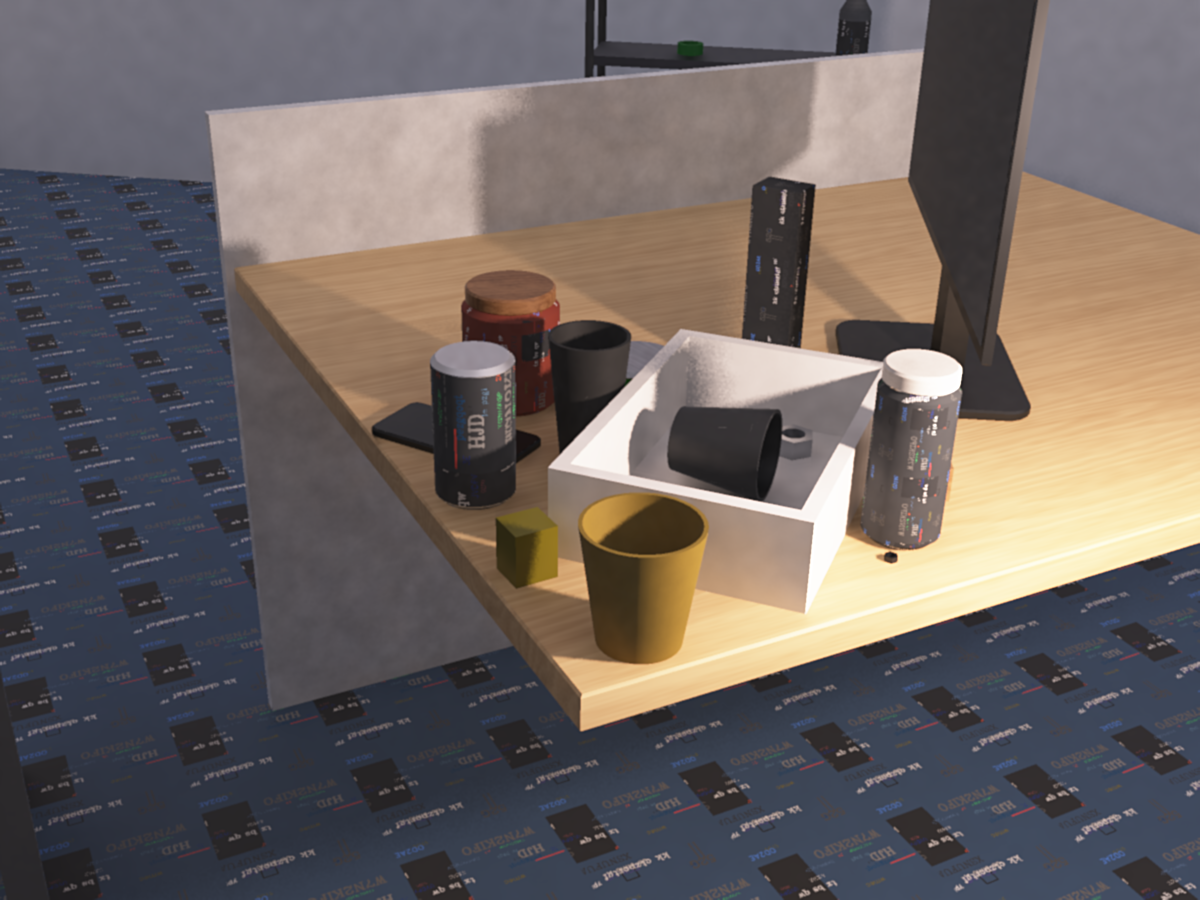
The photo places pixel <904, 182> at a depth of 6.5 feet.
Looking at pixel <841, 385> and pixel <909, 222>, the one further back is pixel <909, 222>.
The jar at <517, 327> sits 4.0 feet from the camera.
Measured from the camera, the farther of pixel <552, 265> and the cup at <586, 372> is pixel <552, 265>.
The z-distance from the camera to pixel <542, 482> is 3.8 feet.
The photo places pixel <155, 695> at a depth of 6.3 feet.
